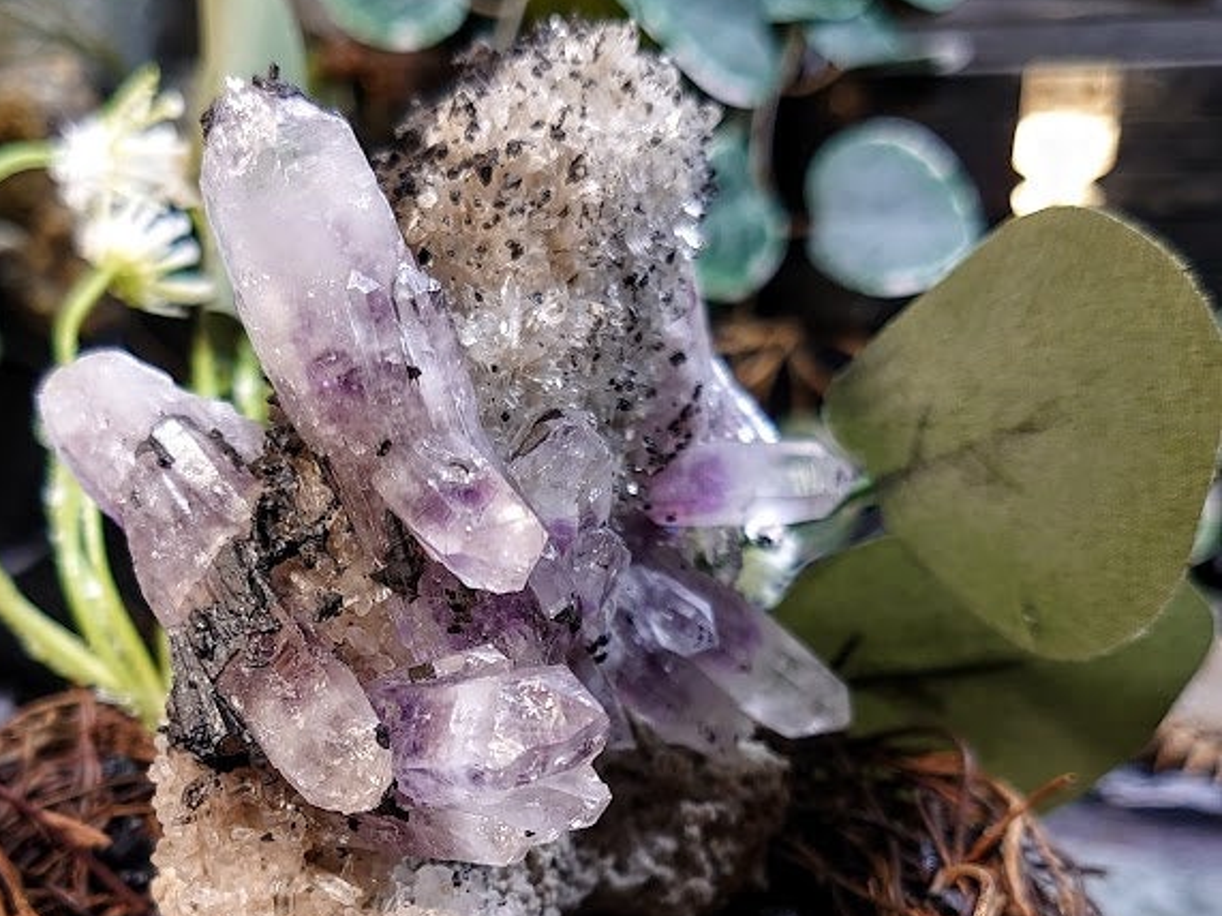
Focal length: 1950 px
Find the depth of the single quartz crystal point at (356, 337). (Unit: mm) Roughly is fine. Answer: 132
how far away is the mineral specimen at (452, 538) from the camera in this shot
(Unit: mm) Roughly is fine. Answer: 133
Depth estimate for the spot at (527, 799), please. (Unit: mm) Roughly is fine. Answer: 137
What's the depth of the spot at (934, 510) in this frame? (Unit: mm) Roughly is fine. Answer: 172
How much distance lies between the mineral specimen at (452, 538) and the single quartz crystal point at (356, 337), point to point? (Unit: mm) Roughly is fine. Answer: 15
